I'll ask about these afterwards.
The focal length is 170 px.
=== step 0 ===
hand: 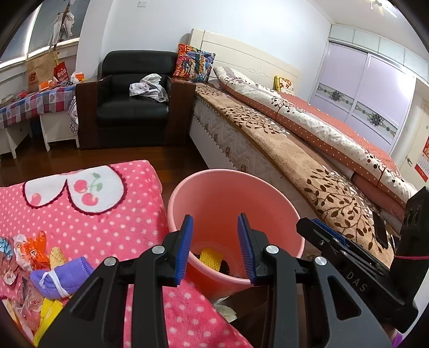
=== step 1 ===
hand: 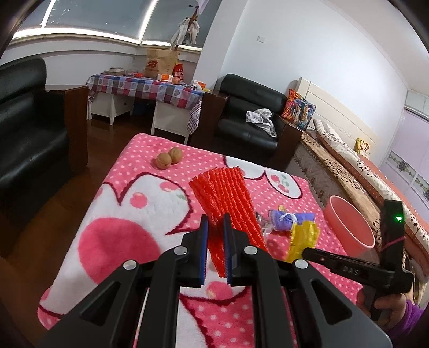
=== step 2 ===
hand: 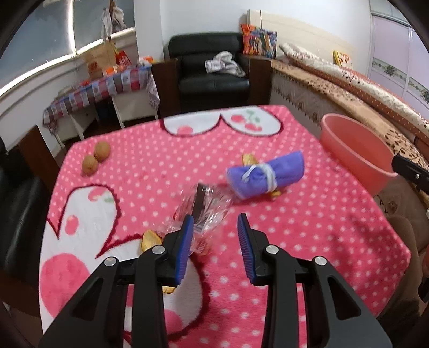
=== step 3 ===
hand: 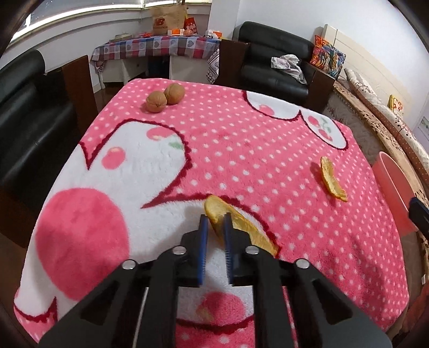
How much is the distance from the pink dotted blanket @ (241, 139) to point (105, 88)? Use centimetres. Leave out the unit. 192.9
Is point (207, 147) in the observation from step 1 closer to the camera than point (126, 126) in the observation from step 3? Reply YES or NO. NO
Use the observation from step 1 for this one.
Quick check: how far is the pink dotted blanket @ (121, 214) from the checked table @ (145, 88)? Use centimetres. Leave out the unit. 140.6
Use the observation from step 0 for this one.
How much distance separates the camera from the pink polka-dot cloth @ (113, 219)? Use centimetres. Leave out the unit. 21.1
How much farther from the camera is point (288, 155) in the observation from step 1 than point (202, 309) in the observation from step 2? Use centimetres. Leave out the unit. 128.0
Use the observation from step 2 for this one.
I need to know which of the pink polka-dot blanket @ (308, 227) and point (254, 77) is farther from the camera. point (254, 77)
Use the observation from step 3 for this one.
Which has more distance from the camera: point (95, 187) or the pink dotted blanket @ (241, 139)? pink dotted blanket @ (241, 139)
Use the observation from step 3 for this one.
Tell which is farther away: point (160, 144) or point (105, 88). point (105, 88)
